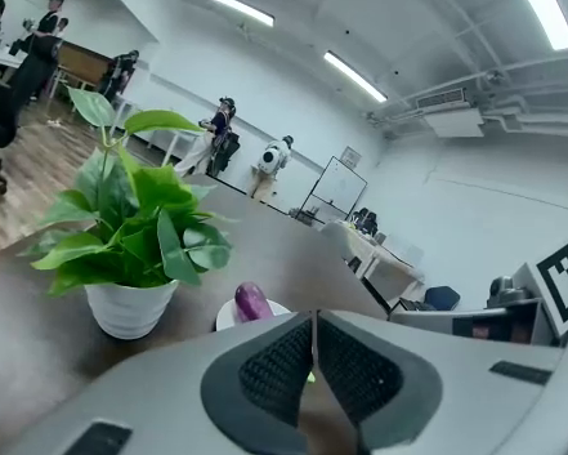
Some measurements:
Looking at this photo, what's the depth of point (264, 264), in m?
Point (264, 264) sits about 0.50 metres away.

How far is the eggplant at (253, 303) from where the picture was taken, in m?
That's 0.27 metres.

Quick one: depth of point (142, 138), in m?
Point (142, 138) sits about 3.55 metres away.

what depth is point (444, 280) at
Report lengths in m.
That's 1.87 metres.

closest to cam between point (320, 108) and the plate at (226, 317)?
The closer one is the plate at (226, 317).

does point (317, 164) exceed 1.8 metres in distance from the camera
yes

